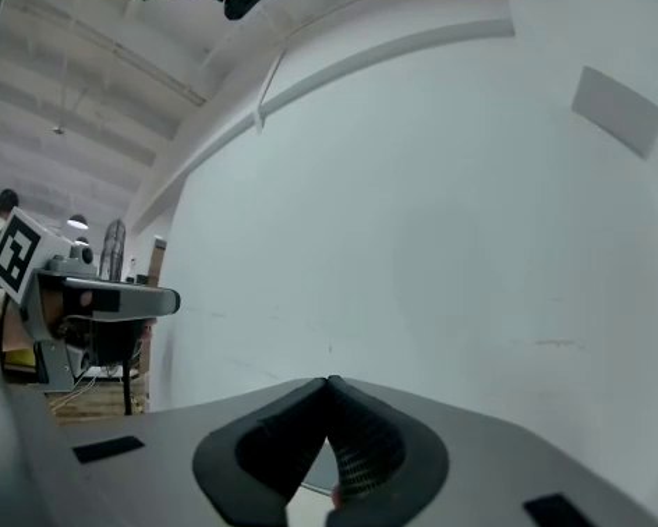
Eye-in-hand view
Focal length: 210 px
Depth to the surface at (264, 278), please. 70.3 centimeters.
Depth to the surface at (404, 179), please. 52.5 centimeters.
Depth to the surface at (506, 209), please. 37.8 centimeters.
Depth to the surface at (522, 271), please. 33.7 centimeters.
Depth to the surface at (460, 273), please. 40.2 centimeters.
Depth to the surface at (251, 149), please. 103.8 centimeters.
